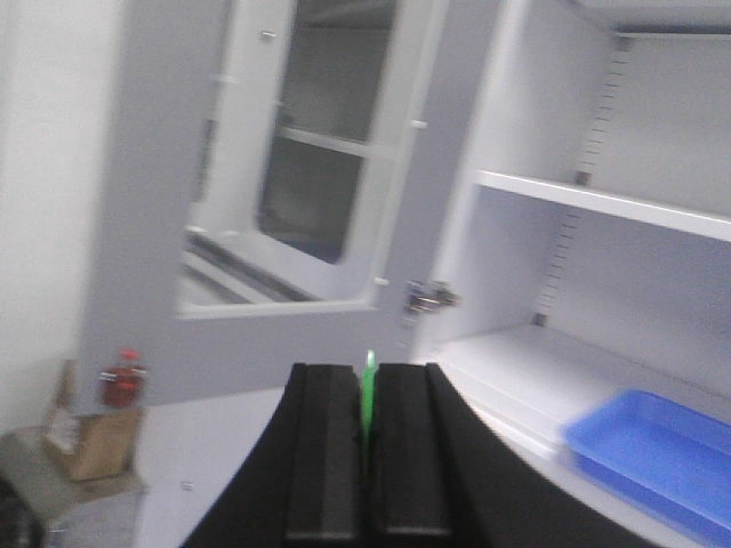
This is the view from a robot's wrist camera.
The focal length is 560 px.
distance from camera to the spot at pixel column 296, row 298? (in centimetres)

About 60.5 centimetres.

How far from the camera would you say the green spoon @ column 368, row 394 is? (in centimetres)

I'd estimate 10.2 centimetres.

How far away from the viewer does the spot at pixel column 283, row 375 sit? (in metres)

The spot at pixel column 283, row 375 sits about 0.615 metres away.

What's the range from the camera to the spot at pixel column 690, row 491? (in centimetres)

58.0 centimetres or so.

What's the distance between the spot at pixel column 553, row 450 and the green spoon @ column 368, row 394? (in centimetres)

59.0 centimetres

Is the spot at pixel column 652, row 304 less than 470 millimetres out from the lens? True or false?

False.

